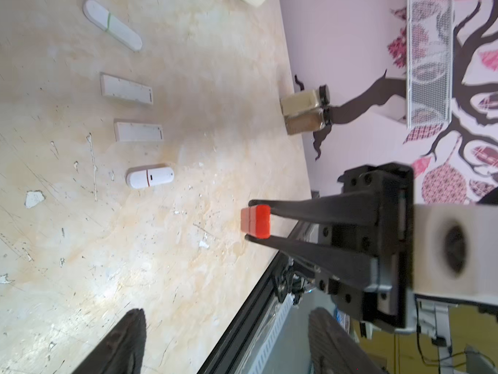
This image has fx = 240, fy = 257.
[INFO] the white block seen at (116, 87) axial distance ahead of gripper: 19.5 centimeters
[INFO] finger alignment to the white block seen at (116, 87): left by 10.7 centimeters, up by 6.0 centimeters
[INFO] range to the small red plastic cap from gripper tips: 6.9 centimeters
